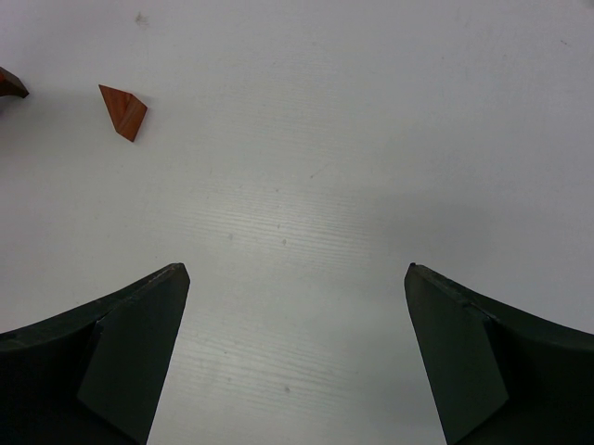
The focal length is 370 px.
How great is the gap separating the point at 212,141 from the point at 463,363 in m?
0.326

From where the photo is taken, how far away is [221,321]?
340mm

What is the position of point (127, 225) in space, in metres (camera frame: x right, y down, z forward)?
(-0.168, 0.005, 0.369)

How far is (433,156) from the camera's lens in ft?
1.106

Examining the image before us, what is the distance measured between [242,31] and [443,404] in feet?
1.283

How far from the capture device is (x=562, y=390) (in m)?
0.060

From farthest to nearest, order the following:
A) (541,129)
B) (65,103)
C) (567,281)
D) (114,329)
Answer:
(65,103) > (541,129) > (567,281) > (114,329)

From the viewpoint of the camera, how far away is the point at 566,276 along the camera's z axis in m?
0.305

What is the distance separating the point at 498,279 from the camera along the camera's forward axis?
0.312 metres

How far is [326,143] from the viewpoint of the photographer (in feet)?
1.161

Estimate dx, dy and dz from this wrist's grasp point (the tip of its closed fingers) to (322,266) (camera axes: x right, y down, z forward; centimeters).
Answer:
(2.6, 2.1, 18.6)

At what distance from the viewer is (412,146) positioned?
0.341m

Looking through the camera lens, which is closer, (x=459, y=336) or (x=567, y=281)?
(x=459, y=336)

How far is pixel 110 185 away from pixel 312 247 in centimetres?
22.0

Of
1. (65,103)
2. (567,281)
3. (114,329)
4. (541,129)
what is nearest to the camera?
(114,329)

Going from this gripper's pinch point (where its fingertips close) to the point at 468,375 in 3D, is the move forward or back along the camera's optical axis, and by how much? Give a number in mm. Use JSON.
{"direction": "back", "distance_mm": 55}

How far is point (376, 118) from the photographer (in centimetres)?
35.1

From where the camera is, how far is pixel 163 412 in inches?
13.15

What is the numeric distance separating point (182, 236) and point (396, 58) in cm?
27.4

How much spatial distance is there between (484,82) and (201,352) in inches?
14.43

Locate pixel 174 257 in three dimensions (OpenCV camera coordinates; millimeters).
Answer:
(-116, 35, 357)

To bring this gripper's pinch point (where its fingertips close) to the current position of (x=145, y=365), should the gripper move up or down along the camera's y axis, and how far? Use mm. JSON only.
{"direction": "down", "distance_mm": 23}

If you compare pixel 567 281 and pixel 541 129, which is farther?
pixel 541 129

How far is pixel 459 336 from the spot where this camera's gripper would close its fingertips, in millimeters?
68

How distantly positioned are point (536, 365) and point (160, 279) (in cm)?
10.6

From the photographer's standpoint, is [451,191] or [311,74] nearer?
[451,191]

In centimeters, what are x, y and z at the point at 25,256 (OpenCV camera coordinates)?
(-28.3, 3.7, 38.1)
